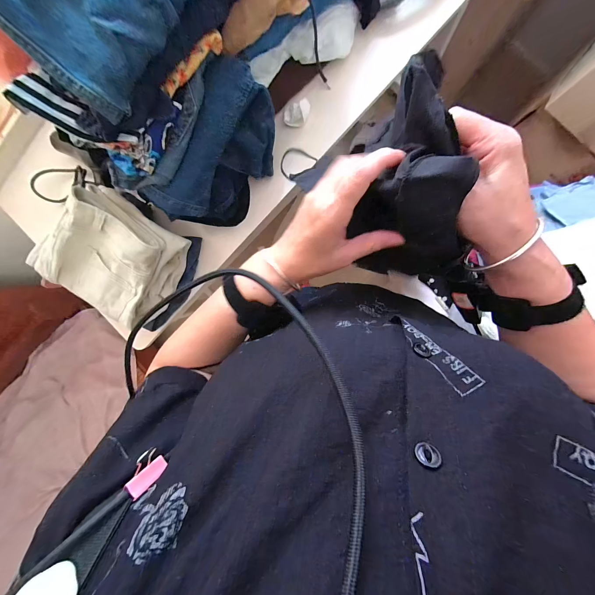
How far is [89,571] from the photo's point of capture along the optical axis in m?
0.122

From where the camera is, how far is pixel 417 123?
0.649 feet

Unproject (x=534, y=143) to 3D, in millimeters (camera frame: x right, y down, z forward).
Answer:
(719, -466, 760)

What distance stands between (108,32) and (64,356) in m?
1.183

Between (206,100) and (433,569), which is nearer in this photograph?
(433,569)

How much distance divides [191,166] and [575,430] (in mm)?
517

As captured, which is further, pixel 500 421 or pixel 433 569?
pixel 500 421

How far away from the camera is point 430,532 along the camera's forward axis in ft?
0.336

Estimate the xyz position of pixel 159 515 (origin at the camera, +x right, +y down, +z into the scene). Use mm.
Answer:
(-68, 107, 123)

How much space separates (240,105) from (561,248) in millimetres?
660

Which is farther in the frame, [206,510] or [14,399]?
[14,399]

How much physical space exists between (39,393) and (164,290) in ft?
3.377

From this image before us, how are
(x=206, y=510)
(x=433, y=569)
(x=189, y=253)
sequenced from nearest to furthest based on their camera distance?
(x=433, y=569), (x=206, y=510), (x=189, y=253)

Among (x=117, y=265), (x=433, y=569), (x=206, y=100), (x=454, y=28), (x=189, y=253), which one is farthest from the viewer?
(x=454, y=28)

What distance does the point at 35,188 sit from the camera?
572 millimetres

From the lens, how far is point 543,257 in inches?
7.66

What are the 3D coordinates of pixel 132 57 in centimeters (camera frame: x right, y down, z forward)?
(-17.8, -25.9, 27.1)

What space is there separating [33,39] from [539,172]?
1.182 metres

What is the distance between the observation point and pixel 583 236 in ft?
1.561

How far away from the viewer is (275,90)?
494 mm

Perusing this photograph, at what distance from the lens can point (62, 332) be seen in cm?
99.4

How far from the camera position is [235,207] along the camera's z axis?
1.670 ft

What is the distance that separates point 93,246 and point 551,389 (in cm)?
62.5
